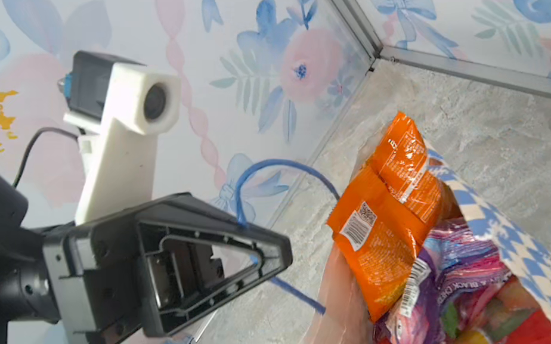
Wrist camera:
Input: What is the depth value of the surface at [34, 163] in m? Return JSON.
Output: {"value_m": 0.590}
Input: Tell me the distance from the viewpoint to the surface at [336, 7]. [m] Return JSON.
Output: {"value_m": 0.762}
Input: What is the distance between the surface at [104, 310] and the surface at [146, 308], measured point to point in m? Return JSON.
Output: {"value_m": 0.022}
